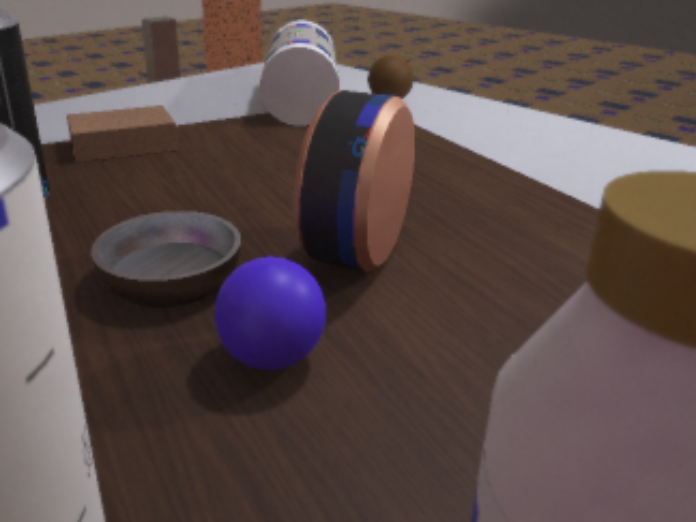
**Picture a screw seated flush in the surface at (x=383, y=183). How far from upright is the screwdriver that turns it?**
90 degrees

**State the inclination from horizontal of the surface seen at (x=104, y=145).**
90 degrees

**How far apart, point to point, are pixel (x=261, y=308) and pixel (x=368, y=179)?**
7.7 cm

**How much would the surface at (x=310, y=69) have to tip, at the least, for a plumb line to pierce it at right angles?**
90 degrees

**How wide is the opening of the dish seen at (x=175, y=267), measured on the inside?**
6.3 cm

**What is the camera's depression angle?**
30 degrees

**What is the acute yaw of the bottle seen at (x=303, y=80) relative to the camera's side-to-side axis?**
87 degrees

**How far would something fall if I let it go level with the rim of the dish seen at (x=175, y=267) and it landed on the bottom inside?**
1.5 cm

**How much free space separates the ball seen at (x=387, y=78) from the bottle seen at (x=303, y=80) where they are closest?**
3.0 cm

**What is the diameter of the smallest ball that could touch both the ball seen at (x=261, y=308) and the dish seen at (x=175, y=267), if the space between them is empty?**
2.4 cm

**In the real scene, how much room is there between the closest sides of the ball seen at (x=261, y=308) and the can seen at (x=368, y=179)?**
3.0 cm

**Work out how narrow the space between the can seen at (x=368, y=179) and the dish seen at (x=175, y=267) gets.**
2.8 cm

